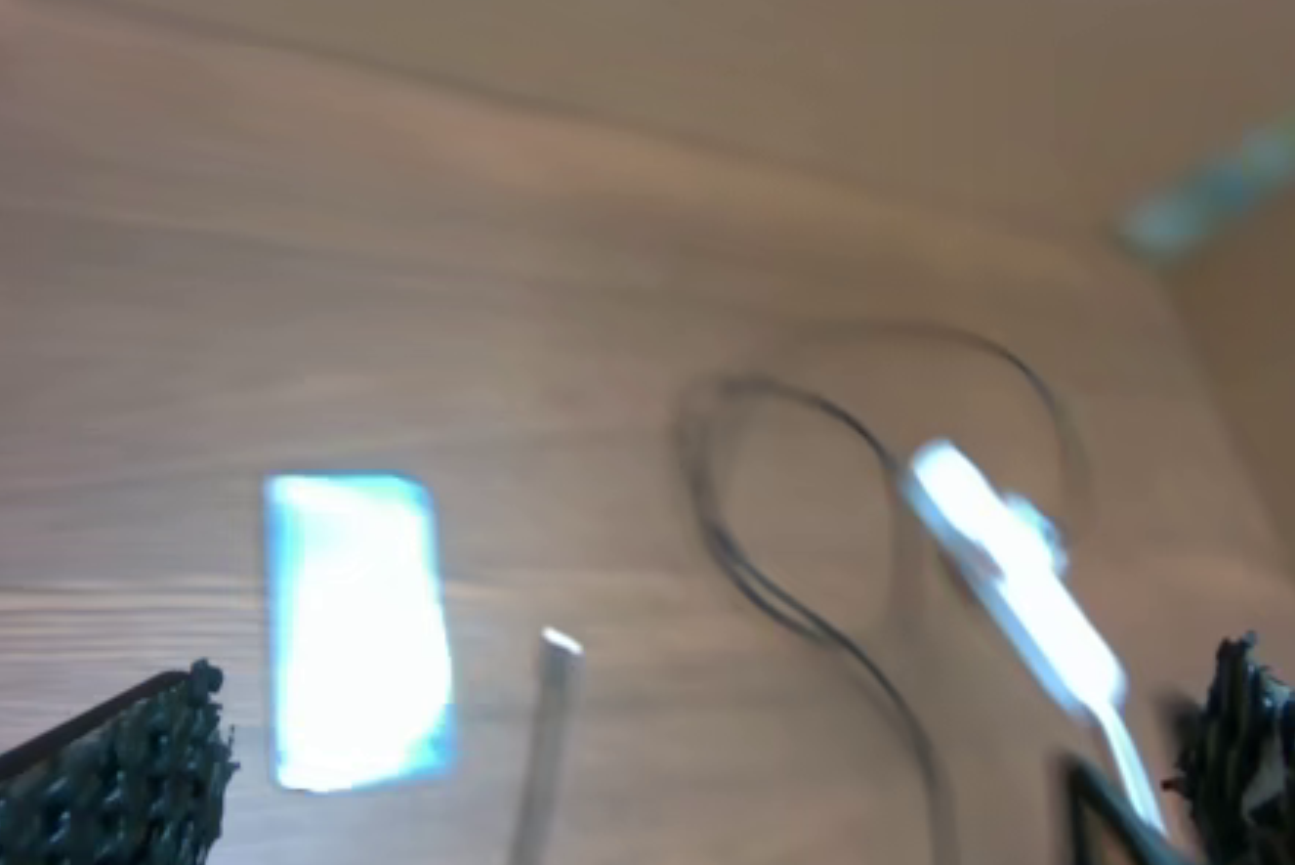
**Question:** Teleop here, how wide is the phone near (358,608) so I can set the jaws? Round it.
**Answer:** Approx. 0.09 meters.

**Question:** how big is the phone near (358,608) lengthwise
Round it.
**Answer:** Approx. 0.16 meters.

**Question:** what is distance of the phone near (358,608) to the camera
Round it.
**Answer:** Approx. 0.50 meters.

